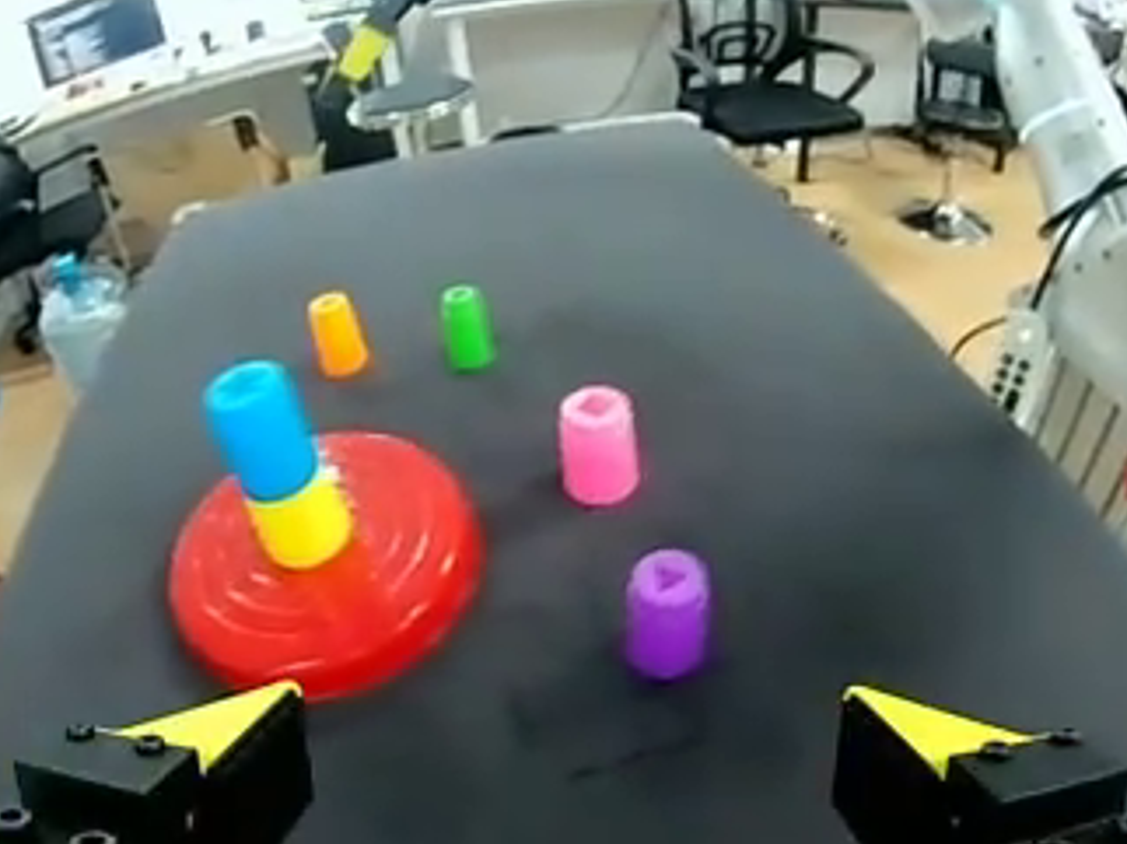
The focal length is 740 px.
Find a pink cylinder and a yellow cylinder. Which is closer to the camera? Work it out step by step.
Pink cylinder: pixel (596, 414), depth ≈ 40.3 cm
Yellow cylinder: pixel (309, 523), depth ≈ 33.8 cm
Comparison: 33.8 < 40.3
Closer: yellow cylinder
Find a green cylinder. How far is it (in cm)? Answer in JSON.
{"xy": [470, 348], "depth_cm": 51.4}
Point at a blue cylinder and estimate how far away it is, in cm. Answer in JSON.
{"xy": [260, 432], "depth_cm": 30.5}
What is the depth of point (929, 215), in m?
2.376
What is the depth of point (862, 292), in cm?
57.8
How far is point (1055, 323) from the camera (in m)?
0.590
